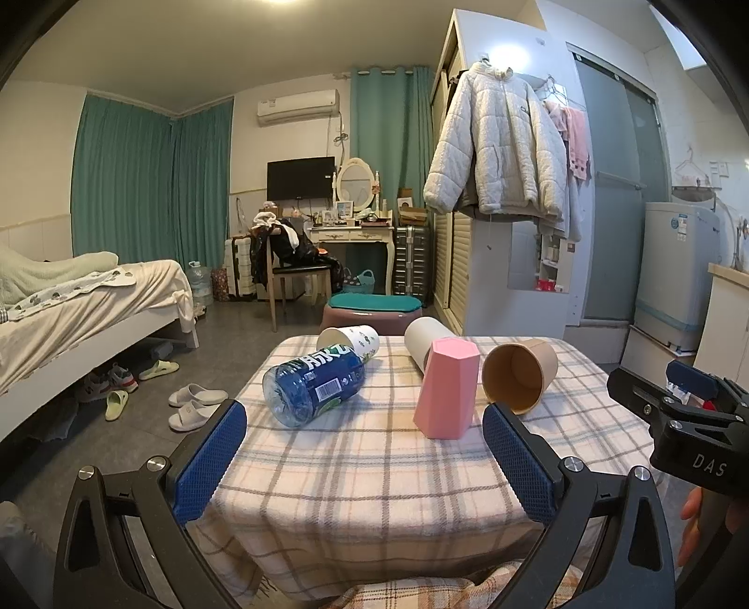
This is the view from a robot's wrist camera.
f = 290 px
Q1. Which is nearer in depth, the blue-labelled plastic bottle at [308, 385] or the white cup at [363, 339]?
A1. blue-labelled plastic bottle

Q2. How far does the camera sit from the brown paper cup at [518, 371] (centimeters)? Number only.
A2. 36.0

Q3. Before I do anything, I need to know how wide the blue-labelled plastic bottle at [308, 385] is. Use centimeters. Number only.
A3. 6.7

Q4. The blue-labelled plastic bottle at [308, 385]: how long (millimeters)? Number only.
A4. 123

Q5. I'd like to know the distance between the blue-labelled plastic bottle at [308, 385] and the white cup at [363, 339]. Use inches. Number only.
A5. 5.8

